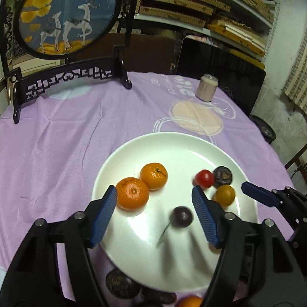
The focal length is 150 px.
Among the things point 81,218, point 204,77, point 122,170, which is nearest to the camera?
point 81,218

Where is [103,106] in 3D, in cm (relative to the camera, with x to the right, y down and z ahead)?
(-12.7, -11.9, 34.3)

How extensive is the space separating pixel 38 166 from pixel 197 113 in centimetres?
41.2

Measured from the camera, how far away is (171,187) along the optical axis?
0.225 meters

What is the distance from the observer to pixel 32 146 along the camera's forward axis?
0.220 m

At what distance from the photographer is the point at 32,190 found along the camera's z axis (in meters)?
0.168

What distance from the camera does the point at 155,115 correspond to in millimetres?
355

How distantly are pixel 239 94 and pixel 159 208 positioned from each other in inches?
56.72

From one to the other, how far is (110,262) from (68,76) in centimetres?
47.6

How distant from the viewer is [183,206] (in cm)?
18.2

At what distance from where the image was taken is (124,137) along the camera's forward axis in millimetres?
287

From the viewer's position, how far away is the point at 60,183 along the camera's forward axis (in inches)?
7.49

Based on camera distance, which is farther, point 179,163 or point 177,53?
point 177,53

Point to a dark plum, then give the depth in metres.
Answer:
[182, 216], 0.171 metres

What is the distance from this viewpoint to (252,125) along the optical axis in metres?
0.416

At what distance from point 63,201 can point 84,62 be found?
0.391 m

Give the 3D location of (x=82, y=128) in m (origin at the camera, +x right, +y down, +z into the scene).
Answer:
(-0.152, -0.053, 0.280)

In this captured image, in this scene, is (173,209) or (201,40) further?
(201,40)
